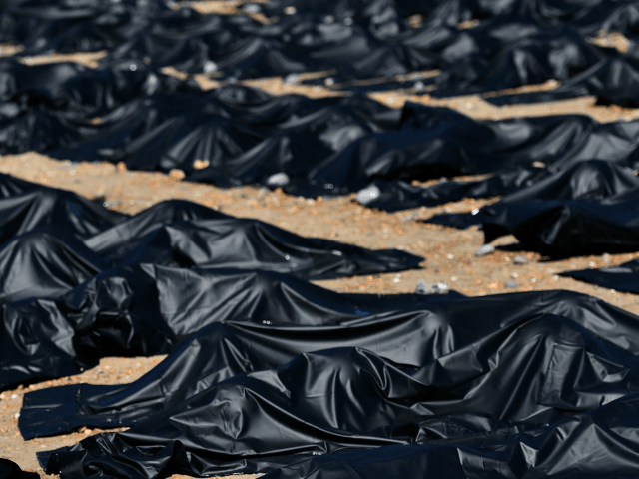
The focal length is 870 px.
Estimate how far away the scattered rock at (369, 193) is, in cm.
1196.9
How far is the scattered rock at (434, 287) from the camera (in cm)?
853.9
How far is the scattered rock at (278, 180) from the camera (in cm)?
1307.8
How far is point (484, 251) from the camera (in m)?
9.688
